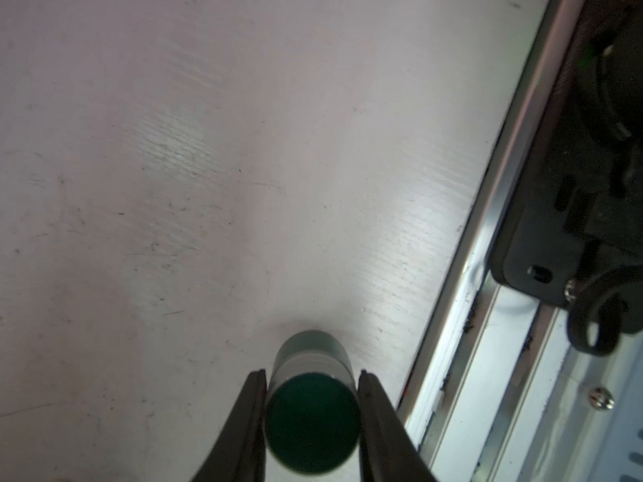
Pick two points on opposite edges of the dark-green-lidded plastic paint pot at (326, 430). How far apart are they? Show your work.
Real size ≈ 2.6 cm
Edges: (267, 404), (356, 400)
Size in the image = √((356 − 267)² + (404 − 400)²) = 89 px
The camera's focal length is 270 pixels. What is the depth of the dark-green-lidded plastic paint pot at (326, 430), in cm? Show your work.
Distance = focal length × real size / size in the image = 270 × 2.6 / 89 = 7.9 cm
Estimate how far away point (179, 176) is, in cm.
13.4
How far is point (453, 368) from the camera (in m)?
0.133
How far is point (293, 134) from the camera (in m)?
0.131
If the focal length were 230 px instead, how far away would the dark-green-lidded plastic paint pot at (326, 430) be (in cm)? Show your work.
Distance = focal length × real size / size in the image = 230 × 2.6 / 89 = 6.7 cm
